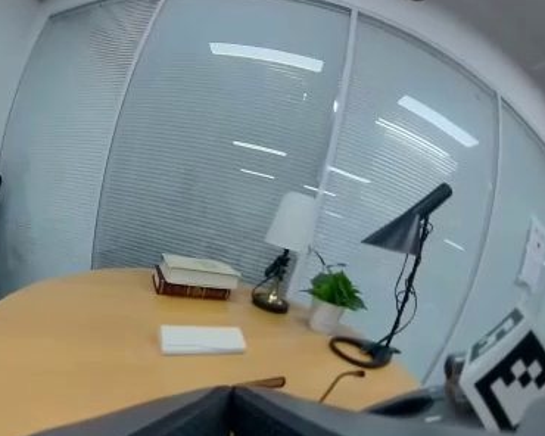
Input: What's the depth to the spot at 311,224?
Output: 702 millimetres or so.
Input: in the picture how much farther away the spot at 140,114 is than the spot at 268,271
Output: 338 millimetres behind.
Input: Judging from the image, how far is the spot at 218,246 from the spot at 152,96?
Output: roughly 873 millimetres
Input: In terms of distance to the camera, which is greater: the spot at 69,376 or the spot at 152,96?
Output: It's the spot at 152,96.
